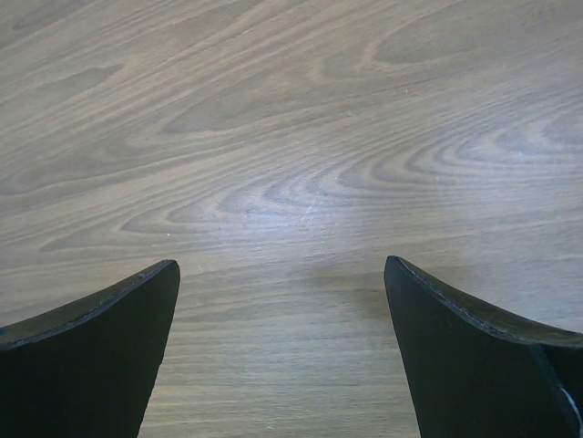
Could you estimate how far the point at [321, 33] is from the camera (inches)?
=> 8.9
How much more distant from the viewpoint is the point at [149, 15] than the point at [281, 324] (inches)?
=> 2.0
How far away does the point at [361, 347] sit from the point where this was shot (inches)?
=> 8.2
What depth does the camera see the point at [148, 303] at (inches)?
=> 4.7
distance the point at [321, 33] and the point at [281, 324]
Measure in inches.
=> 7.3
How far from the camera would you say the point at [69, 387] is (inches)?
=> 3.1
